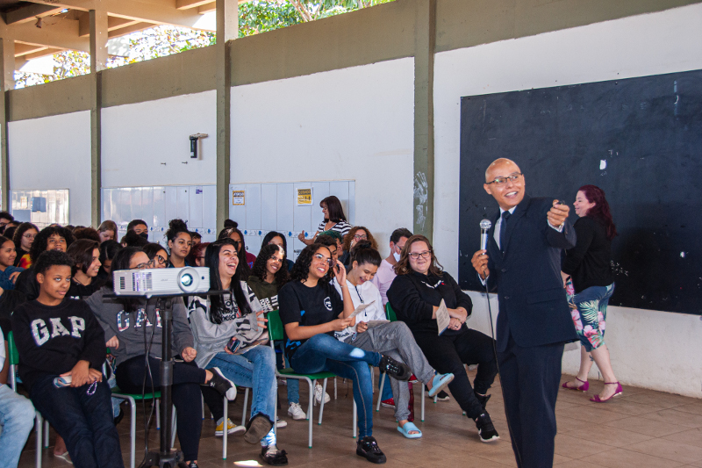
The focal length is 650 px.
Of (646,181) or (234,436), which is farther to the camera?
(646,181)

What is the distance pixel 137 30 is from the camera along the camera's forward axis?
44.9ft

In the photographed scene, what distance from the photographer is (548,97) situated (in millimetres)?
5773

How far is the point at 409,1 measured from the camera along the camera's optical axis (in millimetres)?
6773

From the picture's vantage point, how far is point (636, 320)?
5355 mm

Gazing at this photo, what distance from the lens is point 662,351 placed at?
17.2ft

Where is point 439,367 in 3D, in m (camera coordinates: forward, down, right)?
(4.29, 0.88, 0.58)

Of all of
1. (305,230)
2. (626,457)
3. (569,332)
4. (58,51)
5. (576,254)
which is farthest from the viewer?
(58,51)

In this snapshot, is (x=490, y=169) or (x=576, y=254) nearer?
(x=490, y=169)

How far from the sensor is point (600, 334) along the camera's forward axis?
5066 mm

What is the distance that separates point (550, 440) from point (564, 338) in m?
0.46

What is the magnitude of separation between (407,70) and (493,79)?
1.01 meters

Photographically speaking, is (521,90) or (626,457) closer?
(626,457)

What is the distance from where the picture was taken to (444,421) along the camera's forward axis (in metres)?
4.54

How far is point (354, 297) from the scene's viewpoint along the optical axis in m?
4.53

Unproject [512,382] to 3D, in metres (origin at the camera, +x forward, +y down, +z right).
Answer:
(2.98, 0.68, 0.74)

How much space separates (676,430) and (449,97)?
365cm

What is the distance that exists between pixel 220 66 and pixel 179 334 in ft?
19.2

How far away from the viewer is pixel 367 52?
7.21 metres

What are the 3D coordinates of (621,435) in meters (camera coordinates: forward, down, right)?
(4.21, 1.31, 1.75)

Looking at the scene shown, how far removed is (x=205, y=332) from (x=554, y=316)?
6.69 ft

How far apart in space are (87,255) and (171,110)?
5.55 m

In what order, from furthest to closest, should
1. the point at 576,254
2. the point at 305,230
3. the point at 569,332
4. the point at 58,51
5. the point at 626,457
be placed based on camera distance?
the point at 58,51
the point at 305,230
the point at 576,254
the point at 626,457
the point at 569,332
